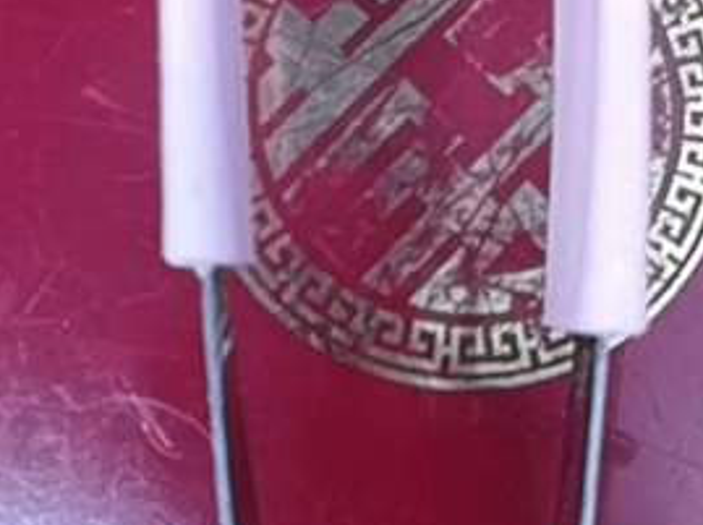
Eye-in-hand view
Find the depth of pixel column 550, row 434. I need it in cm. Roughly is fine. -> 11 cm
Give me the direct distance from pixel column 422, row 453 to pixel column 147, row 322. I need it in cm. Roughly is fine. -> 4 cm
Pixel column 100, row 14 is how far from the camera? I need it in cm. Roughly is fine. -> 11 cm
Estimate how far pixel column 320, row 1 lies from pixel column 100, row 14 in the physical scene. I need it in cm. Roughly is fine. -> 3 cm
I'd like to know the distance between pixel column 171, row 413 and pixel column 435, row 408. I need it in cm. Roughly is fine. -> 3 cm
Determine whether pixel column 171, row 413 is positioned at a distance of less than 20 cm from the camera. Yes or no? -> Yes
